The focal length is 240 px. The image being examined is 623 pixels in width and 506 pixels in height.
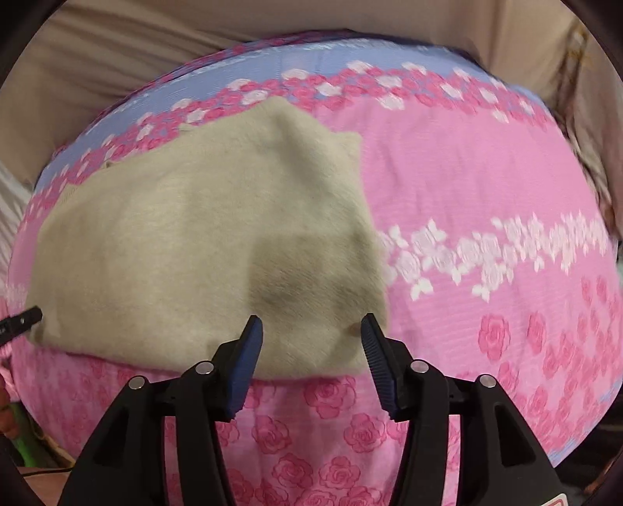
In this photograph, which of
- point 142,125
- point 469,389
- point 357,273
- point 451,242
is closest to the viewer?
point 469,389

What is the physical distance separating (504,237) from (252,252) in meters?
0.224

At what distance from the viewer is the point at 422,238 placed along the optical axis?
18.4cm

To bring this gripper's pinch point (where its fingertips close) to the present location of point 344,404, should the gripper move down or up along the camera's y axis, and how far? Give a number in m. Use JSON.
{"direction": "down", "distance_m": 0.063}

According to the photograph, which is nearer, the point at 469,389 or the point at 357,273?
the point at 469,389

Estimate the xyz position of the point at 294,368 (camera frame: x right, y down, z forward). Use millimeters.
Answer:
(-11, 62, 132)

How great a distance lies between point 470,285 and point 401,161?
5.28 inches

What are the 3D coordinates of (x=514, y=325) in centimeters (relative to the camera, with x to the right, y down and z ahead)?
(17.7, 5.6, 15.1)

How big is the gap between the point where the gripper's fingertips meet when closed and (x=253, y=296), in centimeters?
4.1

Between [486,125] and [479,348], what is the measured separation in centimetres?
29.4

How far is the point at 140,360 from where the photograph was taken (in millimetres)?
137

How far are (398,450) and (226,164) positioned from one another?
26.5 centimetres

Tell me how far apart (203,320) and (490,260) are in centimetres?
23.2

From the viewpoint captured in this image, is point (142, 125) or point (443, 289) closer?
point (443, 289)

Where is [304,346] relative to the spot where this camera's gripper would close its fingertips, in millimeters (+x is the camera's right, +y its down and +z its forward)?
(-6, 12, 3)

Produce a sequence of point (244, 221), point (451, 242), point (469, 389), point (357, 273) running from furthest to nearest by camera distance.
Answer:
point (451, 242) > point (244, 221) > point (357, 273) > point (469, 389)

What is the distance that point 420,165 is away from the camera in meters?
0.211

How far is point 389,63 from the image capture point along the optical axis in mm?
284

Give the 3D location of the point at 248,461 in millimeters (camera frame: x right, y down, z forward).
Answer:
(-49, 154, 134)

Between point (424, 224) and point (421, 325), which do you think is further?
point (424, 224)

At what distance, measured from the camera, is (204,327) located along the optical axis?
5.47 inches

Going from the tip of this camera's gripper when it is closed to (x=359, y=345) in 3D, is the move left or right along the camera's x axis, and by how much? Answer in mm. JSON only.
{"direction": "right", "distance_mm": 26}

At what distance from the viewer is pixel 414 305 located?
16.7 centimetres

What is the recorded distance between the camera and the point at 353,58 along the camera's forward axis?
11.61 inches

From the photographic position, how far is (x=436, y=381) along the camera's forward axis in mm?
66

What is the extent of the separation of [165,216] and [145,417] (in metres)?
0.165

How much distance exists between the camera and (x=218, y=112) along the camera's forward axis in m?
0.273
